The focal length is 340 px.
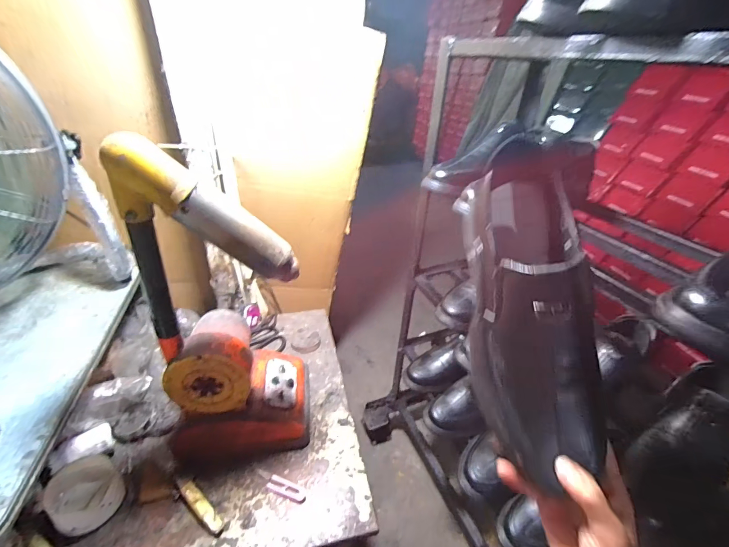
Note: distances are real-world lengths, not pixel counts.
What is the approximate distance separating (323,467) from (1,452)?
0.438 meters

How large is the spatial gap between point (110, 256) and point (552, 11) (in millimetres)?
802

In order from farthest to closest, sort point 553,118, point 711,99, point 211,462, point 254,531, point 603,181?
1. point 553,118
2. point 603,181
3. point 711,99
4. point 211,462
5. point 254,531

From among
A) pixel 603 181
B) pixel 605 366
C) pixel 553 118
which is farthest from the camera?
pixel 553 118

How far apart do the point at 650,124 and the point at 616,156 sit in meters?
0.160

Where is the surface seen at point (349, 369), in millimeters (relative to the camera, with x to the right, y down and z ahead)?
(-55, 359, 1280)

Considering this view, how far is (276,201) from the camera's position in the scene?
2.729 feet

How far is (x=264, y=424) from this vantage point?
609 mm

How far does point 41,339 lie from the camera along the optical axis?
1.950 ft

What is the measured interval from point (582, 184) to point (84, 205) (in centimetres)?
89.5

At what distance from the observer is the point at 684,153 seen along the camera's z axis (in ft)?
4.403

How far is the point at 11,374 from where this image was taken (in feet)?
1.723

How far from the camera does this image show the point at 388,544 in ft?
2.745

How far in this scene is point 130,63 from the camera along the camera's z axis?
0.701 metres

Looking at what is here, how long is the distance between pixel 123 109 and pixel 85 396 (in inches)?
21.82

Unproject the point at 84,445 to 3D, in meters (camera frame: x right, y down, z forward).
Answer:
(-0.470, 0.290, 0.573)

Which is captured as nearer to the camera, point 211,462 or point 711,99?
point 211,462

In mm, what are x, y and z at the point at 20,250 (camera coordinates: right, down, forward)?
(-665, -45, 660)

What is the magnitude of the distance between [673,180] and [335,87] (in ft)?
4.711

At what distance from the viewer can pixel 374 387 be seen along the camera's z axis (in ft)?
4.044

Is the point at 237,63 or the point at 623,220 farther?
the point at 237,63

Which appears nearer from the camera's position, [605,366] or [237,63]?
[605,366]

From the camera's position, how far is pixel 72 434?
597 millimetres
